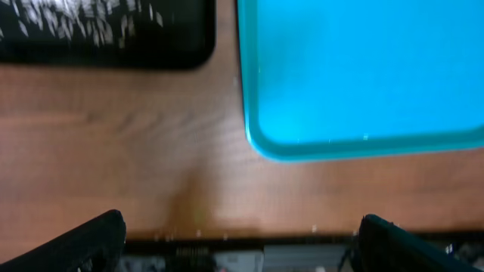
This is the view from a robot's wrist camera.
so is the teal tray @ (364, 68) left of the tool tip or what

nope

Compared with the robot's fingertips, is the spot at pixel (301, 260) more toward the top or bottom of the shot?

The spot at pixel (301, 260) is nearer the bottom of the shot than the robot's fingertips.

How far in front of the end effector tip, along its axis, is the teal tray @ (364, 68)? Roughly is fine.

About 17 cm, forward only.

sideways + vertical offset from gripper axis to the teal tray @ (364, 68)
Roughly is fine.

Go 12 cm right and 3 cm up.

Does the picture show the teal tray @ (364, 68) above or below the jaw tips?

The teal tray @ (364, 68) appears above the jaw tips in the picture.

